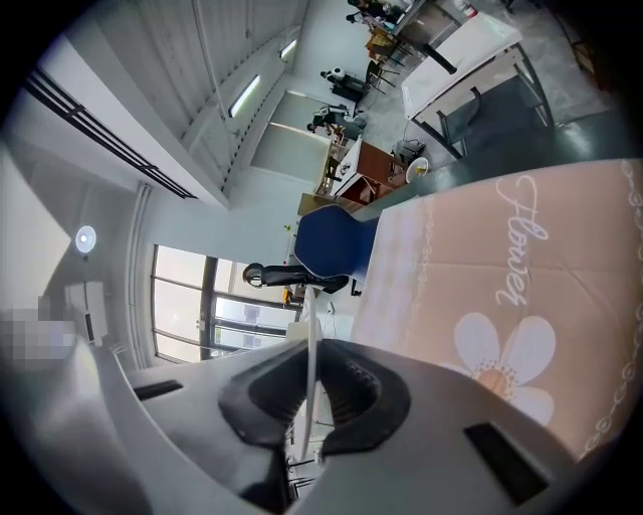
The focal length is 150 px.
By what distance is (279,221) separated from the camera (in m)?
3.30

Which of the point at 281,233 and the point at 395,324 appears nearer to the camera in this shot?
the point at 395,324

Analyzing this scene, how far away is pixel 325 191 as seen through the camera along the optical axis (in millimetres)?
3264

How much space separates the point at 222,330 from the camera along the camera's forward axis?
3.27 meters

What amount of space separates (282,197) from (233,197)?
1130 millimetres

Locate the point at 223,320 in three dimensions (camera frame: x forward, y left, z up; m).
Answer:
(3.290, 2.477, -1.479)

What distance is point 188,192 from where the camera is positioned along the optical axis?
2419 millimetres

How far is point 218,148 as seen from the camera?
2087mm

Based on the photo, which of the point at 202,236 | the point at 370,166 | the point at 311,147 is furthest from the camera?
the point at 311,147

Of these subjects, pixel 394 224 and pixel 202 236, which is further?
pixel 202 236

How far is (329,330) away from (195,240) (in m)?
3.38

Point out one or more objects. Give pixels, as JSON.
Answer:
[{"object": "flower-printed cloth", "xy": [502, 293]}]

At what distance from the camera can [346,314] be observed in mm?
1773

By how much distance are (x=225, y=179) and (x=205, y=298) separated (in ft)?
9.34

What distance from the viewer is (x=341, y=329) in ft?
5.91

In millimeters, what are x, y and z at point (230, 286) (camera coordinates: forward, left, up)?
(3356, 2232, -601)

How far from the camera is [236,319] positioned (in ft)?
11.14

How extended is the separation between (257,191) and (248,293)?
2.42 metres
